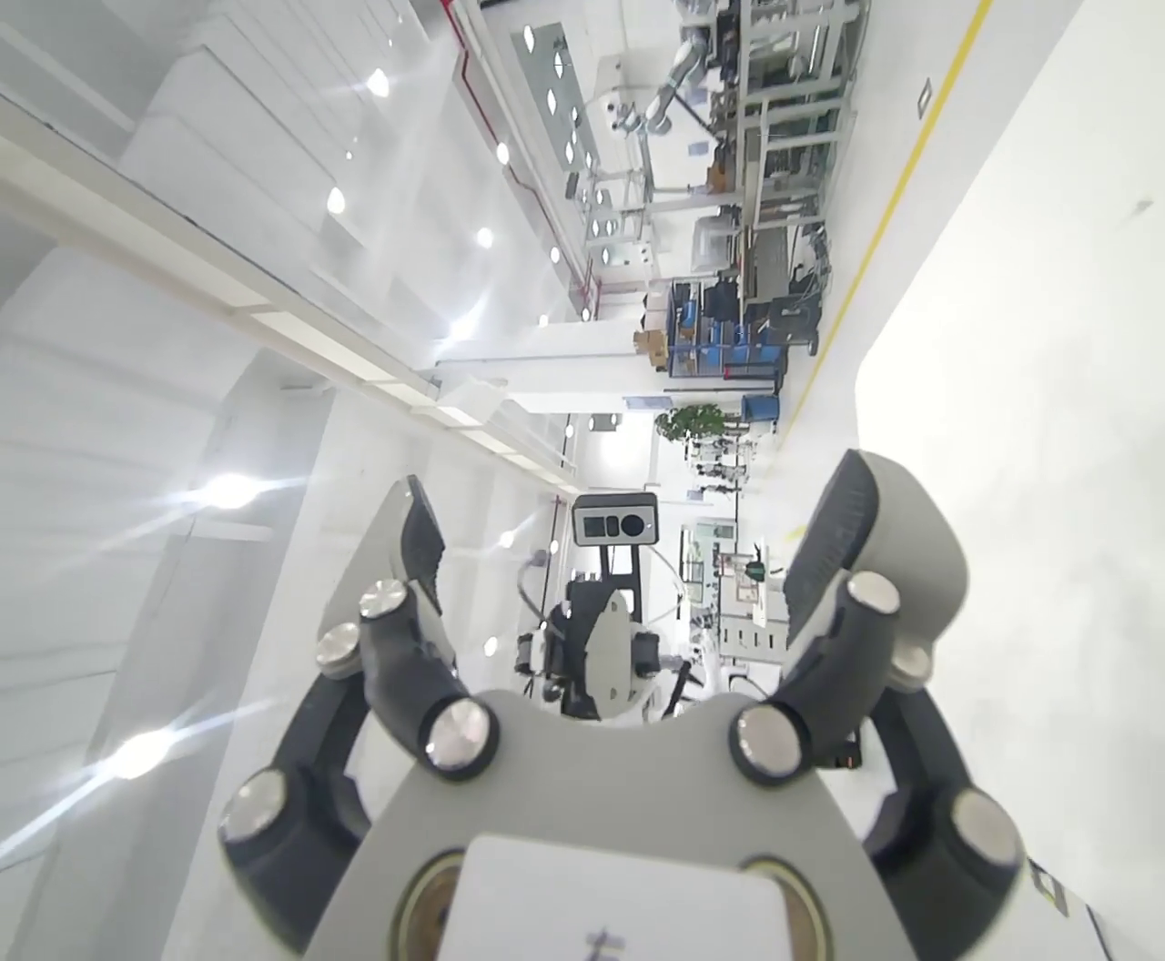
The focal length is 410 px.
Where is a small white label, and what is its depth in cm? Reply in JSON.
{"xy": [528, 899], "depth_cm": 4.9}
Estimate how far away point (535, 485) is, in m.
7.626
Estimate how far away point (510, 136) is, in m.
6.064
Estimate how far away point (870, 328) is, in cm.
263.3
